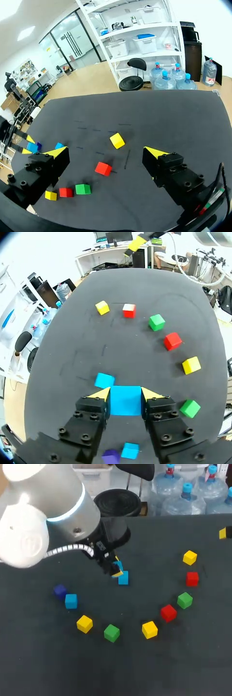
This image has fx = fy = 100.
Query: how far point (140,384) from the blue cube near (124,401)
Use cm. Round it.
Result: About 13 centimetres.
Query: what depth is the blue cube near (124,401) at
Use cm. Round it.
Result: It's 9 centimetres away.
Query: Kindly provide the distance between point (148,352) and point (185,370). Use cm. Round it.
Result: Somewhere around 10 centimetres.
Query: Checking: how far is point (140,384) from my camera right now? Use cm. Round it.
Result: 21 centimetres, roughly.
Query: distance camera point (81,357)
Use cm. Round it.
Result: Close to 27 centimetres.
